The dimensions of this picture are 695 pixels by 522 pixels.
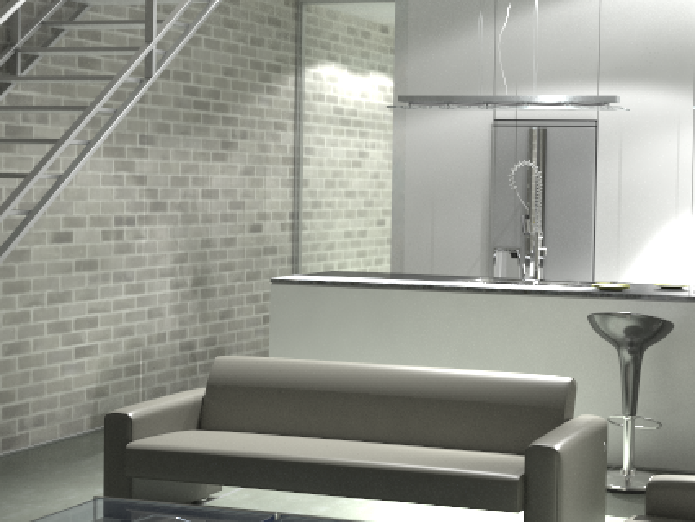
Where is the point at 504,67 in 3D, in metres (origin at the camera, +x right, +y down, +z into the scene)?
(1.11, -1.36, 10.12)

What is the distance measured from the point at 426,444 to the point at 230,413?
1002 mm

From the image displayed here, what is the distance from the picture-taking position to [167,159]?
32.2 ft

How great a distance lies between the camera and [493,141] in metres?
10.1

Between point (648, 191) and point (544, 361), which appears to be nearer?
point (544, 361)

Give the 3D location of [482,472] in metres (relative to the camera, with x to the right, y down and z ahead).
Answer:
(0.54, 0.85, 5.80)

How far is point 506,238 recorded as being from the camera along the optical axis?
33.2 ft

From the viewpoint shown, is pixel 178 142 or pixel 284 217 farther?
pixel 284 217

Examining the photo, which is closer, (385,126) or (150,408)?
(150,408)

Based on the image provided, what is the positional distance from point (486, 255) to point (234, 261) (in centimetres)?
187

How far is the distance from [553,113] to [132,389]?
11.1ft

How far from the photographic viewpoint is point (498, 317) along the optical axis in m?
8.23

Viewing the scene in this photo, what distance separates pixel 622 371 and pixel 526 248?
2660 mm

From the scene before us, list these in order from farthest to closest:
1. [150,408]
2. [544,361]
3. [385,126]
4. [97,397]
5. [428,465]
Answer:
1. [385,126]
2. [97,397]
3. [544,361]
4. [150,408]
5. [428,465]

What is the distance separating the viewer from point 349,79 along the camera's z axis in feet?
37.1

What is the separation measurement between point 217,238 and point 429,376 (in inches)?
161

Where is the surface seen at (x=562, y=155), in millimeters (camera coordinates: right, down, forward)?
(1488, -731, 9941)

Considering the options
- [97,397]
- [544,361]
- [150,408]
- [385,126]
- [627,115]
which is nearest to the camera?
[150,408]

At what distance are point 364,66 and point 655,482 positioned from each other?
6.68 m

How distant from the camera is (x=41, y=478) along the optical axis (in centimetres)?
773

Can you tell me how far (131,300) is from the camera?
31.1 feet

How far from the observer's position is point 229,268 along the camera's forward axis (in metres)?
10.6

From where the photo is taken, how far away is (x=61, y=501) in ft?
23.6
